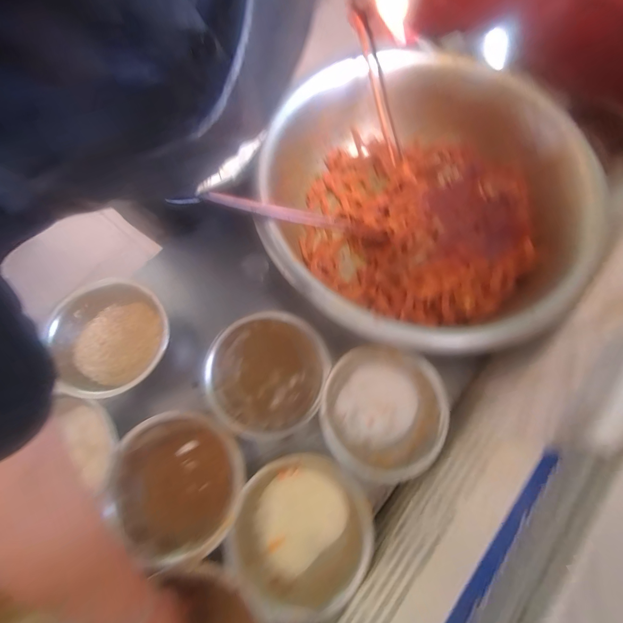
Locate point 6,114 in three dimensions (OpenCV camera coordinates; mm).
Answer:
(-147, -95, 156)

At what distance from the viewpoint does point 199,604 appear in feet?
1.445

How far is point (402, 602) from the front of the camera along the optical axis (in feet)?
1.062

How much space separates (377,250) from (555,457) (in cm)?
43.0

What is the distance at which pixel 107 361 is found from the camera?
0.552m

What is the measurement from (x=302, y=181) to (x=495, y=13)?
0.633 meters

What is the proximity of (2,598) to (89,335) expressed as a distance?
1.343ft

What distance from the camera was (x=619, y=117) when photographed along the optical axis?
28.05 inches

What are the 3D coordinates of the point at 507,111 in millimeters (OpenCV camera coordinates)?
(366, -373, 608)

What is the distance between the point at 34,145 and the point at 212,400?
37.6cm

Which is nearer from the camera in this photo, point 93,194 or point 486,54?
point 93,194

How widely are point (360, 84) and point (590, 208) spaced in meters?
0.472

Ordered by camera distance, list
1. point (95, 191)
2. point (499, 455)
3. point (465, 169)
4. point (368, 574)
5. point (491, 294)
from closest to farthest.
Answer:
point (95, 191) < point (499, 455) < point (368, 574) < point (491, 294) < point (465, 169)

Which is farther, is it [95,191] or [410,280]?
[410,280]

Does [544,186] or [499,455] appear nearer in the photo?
[499,455]

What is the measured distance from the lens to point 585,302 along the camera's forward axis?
0.469 metres

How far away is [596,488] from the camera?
23.3cm

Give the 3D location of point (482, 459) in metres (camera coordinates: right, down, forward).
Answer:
(0.202, 0.175, 0.385)

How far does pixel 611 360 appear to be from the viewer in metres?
0.301

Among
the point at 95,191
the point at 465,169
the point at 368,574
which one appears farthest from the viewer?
the point at 465,169

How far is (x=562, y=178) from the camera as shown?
0.566m

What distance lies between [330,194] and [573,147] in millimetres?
427

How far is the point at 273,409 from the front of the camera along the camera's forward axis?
1.811ft
